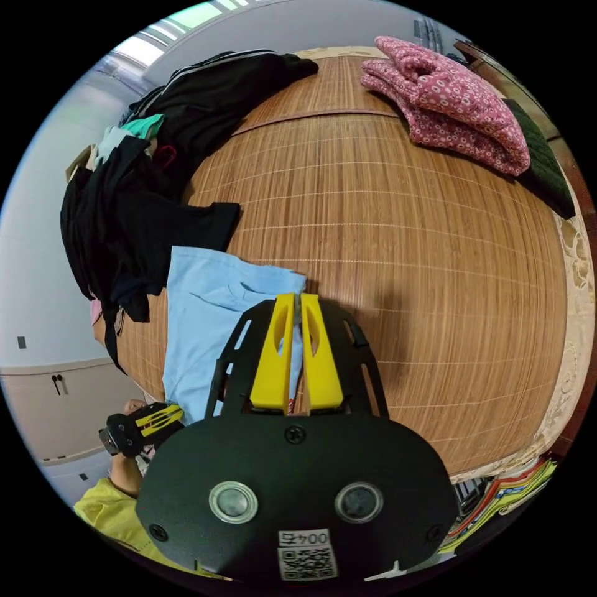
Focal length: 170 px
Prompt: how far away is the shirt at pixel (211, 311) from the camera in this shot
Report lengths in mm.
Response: 307 mm

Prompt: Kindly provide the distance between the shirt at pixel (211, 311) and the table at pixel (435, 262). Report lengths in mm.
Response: 404 mm

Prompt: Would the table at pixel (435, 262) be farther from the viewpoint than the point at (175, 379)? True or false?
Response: false

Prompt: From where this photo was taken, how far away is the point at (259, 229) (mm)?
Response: 306 mm

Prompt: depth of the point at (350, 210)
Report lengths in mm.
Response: 259 mm

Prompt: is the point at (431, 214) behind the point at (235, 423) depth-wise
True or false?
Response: true

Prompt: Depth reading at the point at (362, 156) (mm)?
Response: 249 mm

